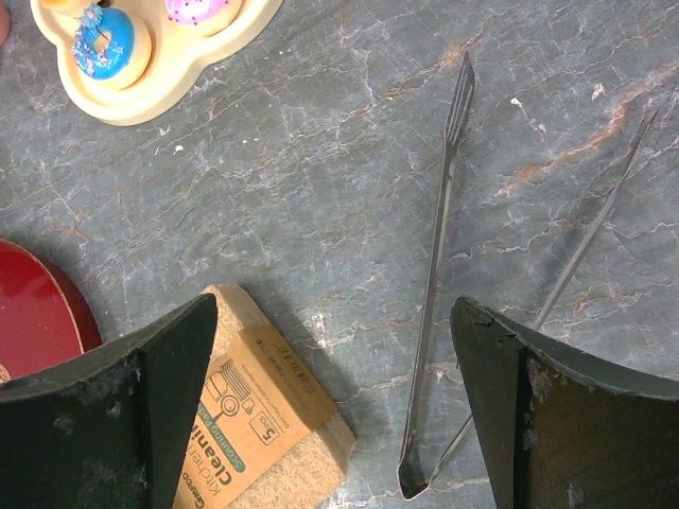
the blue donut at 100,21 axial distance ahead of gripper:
29.6 centimetres.
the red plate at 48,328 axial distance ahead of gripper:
10.9 centimetres.
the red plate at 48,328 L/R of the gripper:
Left.
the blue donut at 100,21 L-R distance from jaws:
19.6 centimetres left.
